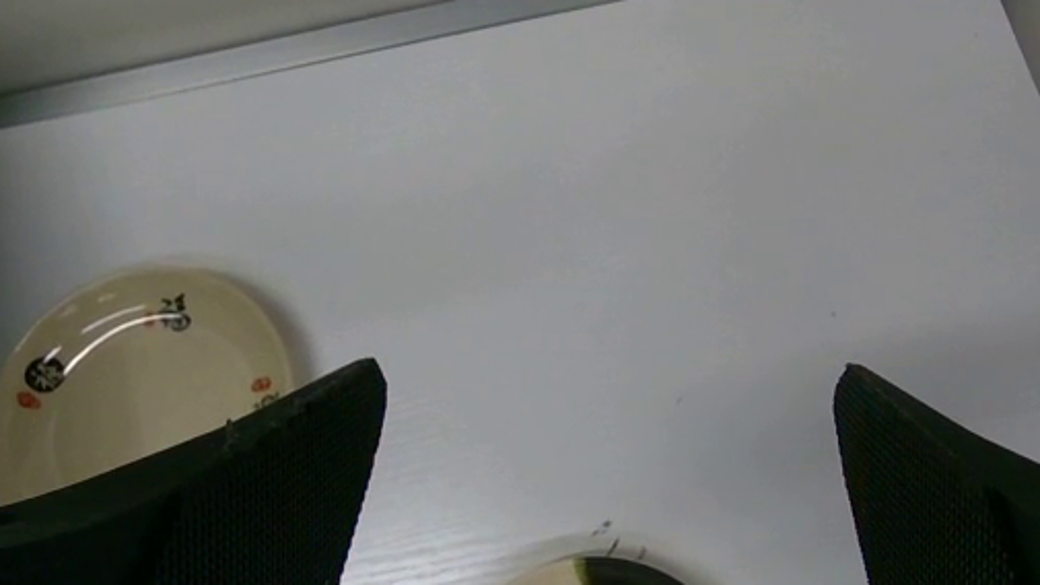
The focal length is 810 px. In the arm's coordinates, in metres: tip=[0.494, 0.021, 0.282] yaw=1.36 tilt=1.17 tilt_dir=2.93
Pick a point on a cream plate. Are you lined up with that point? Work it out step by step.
Cream plate: at (159, 355)
Where the gripper would land if lowered straight down: (635, 474)
Error right in the picture ≈ -0.245 m
Error up in the picture ≈ 0.058 m
Picture right, in the arm's axes = (cos(yaw), sin(yaw)) = (cos(1.36), sin(1.36)) = (0.209, 0.978)
Picture up, in the arm's axes = (-sin(yaw), cos(yaw)) = (-0.978, 0.209)
Move = error right × picture right + error up × picture up = -0.245 × (0.209, 0.978) + 0.058 × (-0.978, 0.209) = (-0.108, -0.227) m
Goal = tip + move = (0.494, 0.021) + (-0.108, -0.227) = (0.386, -0.206) m
Distance to move = √((-0.108)² + (-0.227)²) = 0.251 m
Lined up (within 0.02 m)? 0.251 ≥ 0.02, so no
